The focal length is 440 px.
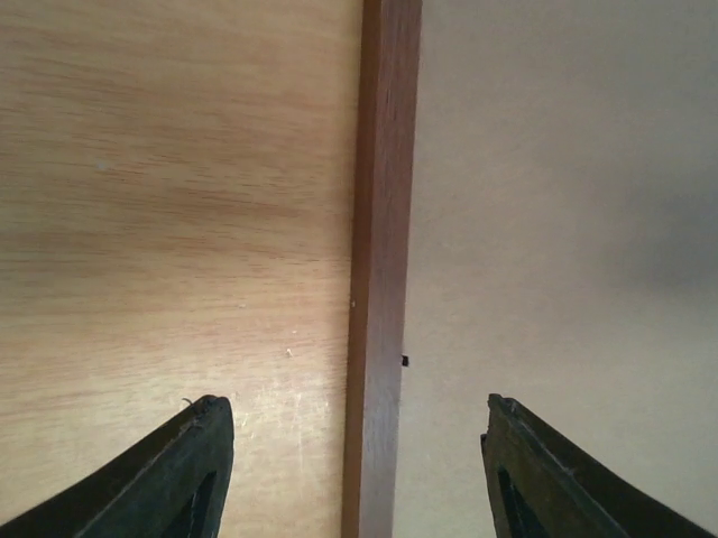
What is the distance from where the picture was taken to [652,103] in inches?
8.38

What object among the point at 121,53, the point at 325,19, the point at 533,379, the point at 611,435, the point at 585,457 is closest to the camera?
the point at 585,457

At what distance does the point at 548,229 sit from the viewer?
0.645ft

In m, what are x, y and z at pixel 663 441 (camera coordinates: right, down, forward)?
(0.182, 0.104, 0.257)

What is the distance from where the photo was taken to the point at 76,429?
13.6 cm

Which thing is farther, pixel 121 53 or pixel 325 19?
pixel 325 19

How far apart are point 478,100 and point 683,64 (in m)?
0.128

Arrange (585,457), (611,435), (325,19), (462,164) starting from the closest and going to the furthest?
1. (585,457)
2. (325,19)
3. (462,164)
4. (611,435)

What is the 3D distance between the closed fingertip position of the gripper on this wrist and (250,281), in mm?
72

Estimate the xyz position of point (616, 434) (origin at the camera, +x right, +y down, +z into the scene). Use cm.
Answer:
(14.3, 9.3, 23.9)

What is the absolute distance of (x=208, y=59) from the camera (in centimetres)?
13.5

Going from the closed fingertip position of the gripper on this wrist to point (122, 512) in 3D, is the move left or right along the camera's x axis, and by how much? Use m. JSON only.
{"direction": "left", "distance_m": 0.031}

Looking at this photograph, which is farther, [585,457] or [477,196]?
[477,196]

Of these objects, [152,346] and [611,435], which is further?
[611,435]

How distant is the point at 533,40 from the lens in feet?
0.591

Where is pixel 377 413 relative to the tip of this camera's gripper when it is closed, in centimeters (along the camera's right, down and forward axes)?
(0.8, 2.4, 7.6)

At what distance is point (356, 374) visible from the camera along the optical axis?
166mm

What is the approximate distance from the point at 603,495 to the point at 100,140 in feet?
0.473

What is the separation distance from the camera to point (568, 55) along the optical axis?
0.618 feet

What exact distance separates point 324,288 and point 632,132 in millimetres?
169

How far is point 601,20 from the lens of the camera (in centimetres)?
19.3

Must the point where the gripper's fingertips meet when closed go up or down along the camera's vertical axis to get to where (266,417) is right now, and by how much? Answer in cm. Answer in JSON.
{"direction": "down", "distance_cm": 2.2}

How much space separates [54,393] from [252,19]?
13.1 centimetres

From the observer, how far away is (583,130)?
0.648 feet

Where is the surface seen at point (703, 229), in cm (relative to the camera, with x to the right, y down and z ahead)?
(19.5, -2.0, 24.3)

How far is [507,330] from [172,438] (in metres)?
0.158
